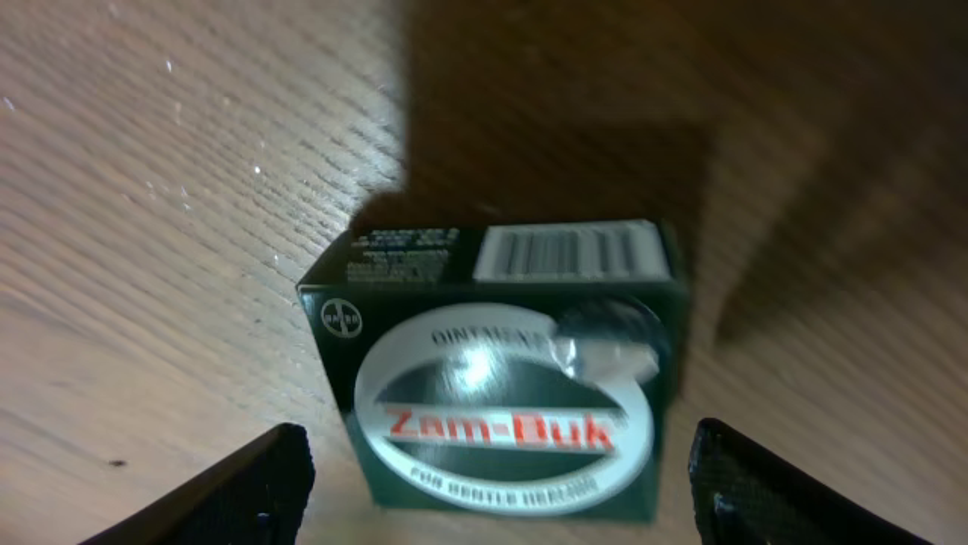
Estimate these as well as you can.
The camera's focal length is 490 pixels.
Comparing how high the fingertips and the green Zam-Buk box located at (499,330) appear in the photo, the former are lower.
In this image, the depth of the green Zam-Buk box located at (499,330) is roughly 8.1 cm.
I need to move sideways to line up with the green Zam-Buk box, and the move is 0.3 cm to the right.
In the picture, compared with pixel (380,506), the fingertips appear higher.
